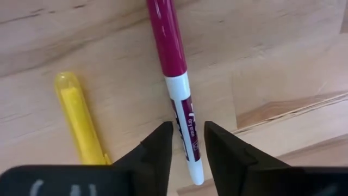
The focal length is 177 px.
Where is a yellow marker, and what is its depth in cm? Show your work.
Pixel: (82, 116)
Edges: (68, 124), (91, 116)
Size in pixels = √((91 − 68)² + (124 − 116)²) = 24 px
Real size ≈ 1.3 cm
Distance from the camera = focal length × real size / size in pixels = 177 × 1.3 / 24 = 9.6 cm
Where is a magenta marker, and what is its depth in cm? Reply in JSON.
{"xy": [173, 71], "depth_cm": 8.9}
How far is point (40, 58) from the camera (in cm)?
8.4
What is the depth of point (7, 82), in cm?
8.6
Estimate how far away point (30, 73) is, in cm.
8.6
